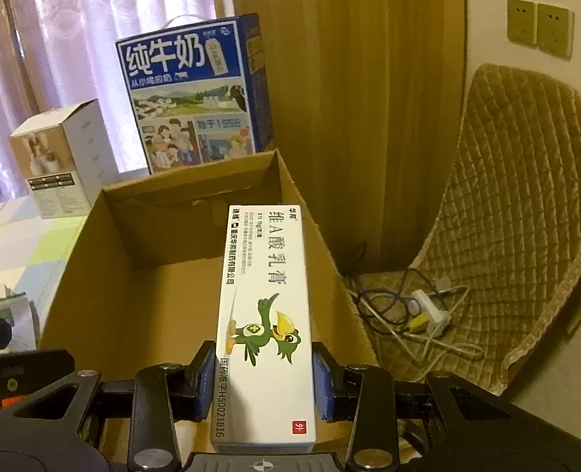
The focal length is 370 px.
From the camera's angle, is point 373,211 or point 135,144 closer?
point 373,211

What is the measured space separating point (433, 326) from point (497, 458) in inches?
28.74

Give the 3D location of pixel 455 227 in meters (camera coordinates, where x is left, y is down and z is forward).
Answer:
(-0.368, -0.023, 0.786)

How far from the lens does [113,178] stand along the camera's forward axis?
2.200 feet

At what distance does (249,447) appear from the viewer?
105 millimetres

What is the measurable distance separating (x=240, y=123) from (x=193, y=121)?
0.267 ft

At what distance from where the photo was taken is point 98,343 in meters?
0.298

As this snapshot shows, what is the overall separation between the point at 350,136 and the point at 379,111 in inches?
3.29

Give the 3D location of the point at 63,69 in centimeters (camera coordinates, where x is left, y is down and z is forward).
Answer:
(88.6, -69.2, 120.9)

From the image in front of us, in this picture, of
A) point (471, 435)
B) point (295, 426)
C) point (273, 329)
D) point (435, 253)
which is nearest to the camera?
point (471, 435)

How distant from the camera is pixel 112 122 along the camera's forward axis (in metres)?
1.405

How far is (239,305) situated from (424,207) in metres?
0.887

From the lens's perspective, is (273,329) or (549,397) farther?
(549,397)

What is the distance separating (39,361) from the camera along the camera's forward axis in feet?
0.407

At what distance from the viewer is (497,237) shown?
643 millimetres

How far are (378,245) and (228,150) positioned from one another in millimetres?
528

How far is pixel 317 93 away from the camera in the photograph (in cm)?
72.0

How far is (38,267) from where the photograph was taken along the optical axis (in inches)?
19.31

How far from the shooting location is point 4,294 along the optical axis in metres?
0.444

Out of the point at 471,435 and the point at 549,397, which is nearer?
the point at 471,435

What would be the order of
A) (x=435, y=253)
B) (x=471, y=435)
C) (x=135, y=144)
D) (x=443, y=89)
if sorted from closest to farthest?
1. (x=471, y=435)
2. (x=443, y=89)
3. (x=435, y=253)
4. (x=135, y=144)

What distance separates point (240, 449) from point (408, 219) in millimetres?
915

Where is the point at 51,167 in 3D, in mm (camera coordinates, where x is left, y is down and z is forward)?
(400, -125, 541)
